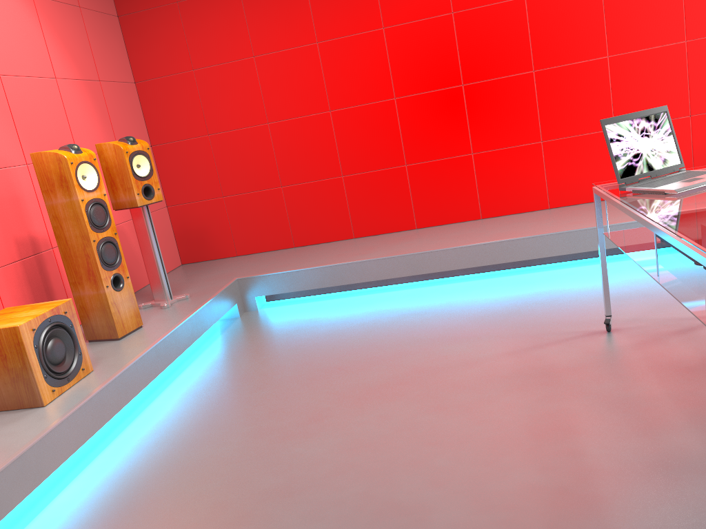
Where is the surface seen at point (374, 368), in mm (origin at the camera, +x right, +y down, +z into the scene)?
(100, 495, 2916)

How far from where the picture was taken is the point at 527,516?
67.1 inches

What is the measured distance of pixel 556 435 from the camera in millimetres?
2070

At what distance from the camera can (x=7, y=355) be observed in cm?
249

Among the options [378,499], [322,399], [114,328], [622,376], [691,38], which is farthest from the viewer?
[691,38]

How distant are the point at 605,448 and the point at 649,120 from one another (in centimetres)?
132

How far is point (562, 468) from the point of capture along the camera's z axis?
1889 mm

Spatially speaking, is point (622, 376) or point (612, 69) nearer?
point (622, 376)

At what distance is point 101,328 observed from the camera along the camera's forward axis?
3.30 m

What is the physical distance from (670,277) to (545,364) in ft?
2.56

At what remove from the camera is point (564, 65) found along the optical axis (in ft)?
14.1

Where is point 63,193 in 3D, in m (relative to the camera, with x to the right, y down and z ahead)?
(-1.48, -0.36, 3.12)

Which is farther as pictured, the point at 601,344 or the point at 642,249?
the point at 601,344

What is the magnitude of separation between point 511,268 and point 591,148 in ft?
3.68

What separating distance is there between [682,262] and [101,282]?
8.82ft

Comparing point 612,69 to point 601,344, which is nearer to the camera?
point 601,344

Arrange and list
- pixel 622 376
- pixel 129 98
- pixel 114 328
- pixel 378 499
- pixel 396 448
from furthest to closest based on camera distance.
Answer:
1. pixel 129 98
2. pixel 114 328
3. pixel 622 376
4. pixel 396 448
5. pixel 378 499

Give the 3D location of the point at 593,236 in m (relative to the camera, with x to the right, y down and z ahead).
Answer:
(1.49, -0.17, 3.78)

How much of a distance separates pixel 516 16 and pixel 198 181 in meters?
2.70

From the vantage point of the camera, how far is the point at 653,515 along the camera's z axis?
1.62 meters

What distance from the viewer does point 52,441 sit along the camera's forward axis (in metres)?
2.29

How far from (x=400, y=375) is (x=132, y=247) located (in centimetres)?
256

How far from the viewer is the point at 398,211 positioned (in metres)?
4.74
